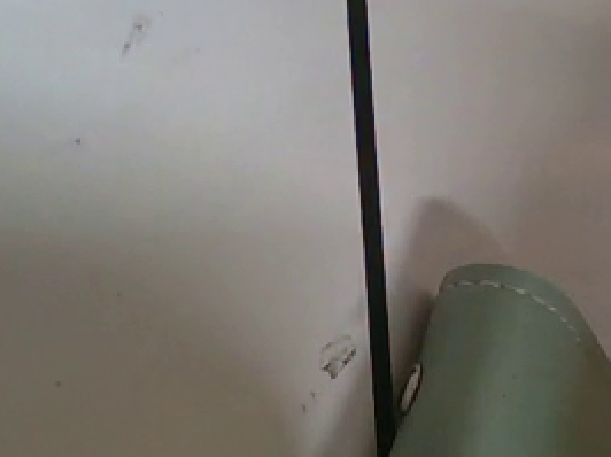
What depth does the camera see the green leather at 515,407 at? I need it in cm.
10
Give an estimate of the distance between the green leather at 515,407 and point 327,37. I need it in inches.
2
